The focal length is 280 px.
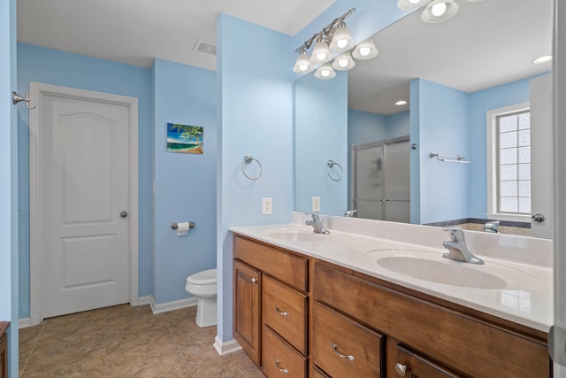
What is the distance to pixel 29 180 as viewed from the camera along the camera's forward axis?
2438 mm

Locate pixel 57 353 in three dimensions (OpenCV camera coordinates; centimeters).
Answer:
(-161, 117, 198)

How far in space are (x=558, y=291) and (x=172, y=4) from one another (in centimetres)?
240

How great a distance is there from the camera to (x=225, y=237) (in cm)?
200

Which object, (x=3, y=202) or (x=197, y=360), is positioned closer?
(x=3, y=202)

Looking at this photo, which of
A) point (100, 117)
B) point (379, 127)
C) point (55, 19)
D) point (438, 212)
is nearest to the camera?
point (438, 212)

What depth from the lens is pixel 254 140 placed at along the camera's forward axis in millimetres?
2125

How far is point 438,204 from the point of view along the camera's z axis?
1.37 meters

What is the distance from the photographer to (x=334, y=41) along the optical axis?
1.73 m

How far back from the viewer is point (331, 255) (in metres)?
1.18

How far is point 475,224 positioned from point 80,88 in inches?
130

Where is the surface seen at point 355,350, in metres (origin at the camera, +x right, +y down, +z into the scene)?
(0.26, 0.58, 1.01)

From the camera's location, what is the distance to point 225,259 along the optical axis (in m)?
2.01

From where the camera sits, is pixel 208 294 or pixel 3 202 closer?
pixel 3 202

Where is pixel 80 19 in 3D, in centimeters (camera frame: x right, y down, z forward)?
(-155, -129, 213)

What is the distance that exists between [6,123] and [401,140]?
182 cm

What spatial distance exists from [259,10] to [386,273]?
1.93 meters

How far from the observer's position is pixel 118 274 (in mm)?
2838

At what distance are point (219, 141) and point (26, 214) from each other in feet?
6.23

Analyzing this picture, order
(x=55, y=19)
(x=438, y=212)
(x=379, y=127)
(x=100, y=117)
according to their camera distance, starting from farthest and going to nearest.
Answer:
(x=100, y=117) > (x=55, y=19) > (x=379, y=127) > (x=438, y=212)

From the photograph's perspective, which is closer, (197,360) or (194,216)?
(197,360)

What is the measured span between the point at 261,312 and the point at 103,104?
8.38 feet

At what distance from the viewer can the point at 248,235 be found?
176 cm
